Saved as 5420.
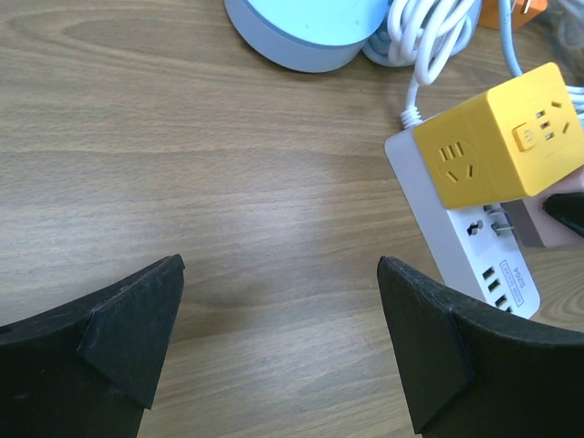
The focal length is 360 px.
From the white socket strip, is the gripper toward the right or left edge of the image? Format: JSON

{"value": "left"}

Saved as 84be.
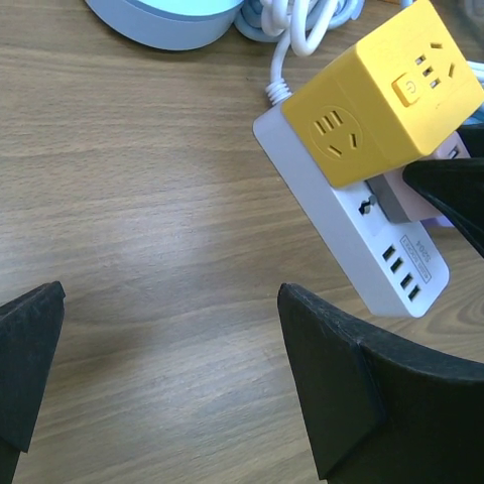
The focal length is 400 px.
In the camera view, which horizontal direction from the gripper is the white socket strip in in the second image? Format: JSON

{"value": "right"}

